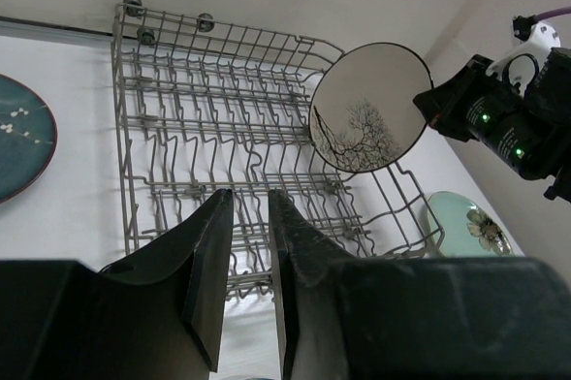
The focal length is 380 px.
hmm, the plate at (3,126)... left of my hand or right?
[A] left [B] right
=> A
Quick check: fingertips to the plate at (3,126), along the approach axis, how far?
[A] 19.1 in [B] 9.1 in [C] 39.7 in
=> B
